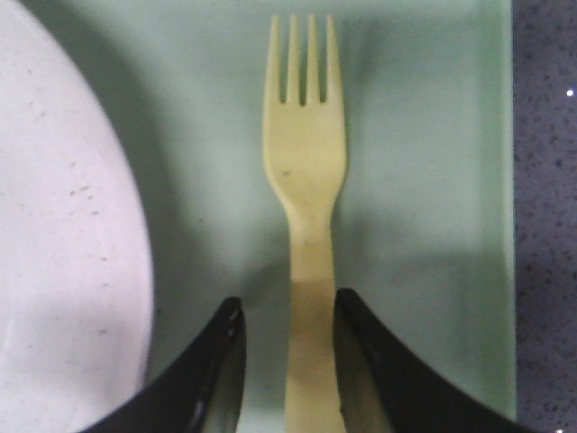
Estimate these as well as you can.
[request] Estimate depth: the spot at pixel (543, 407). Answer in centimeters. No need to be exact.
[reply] 14 cm
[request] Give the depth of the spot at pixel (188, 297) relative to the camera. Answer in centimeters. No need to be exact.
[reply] 13 cm
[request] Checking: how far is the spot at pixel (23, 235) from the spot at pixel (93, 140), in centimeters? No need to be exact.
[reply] 4 cm
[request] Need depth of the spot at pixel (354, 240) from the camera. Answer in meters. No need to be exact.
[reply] 0.14 m
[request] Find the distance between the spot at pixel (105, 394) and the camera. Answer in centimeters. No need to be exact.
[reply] 12 cm
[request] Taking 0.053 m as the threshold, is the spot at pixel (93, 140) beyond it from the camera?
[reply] yes
